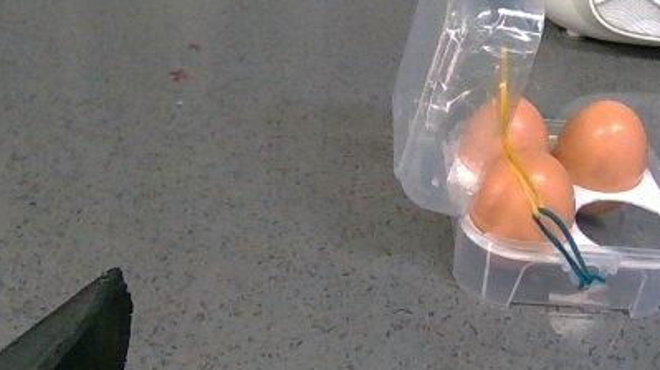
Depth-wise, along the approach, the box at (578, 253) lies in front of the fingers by 120 mm.
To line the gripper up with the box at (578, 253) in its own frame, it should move 81 mm right and 87 mm down.
